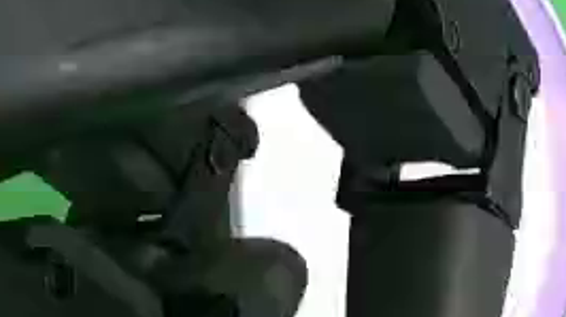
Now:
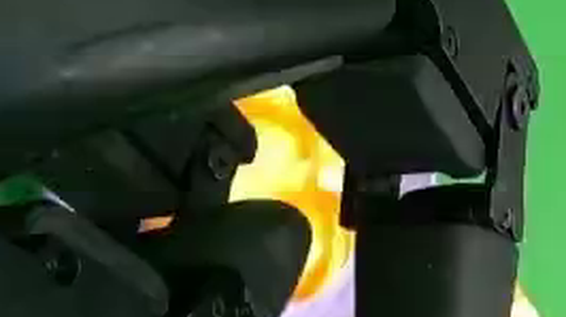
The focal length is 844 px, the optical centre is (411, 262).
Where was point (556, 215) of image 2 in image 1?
out of view
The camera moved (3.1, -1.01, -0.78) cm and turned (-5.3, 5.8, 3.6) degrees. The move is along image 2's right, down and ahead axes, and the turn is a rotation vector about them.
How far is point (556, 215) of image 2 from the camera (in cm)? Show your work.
Same point in image 1: out of view, so can't triangulate
Estimated depth ≈ 56.5 cm
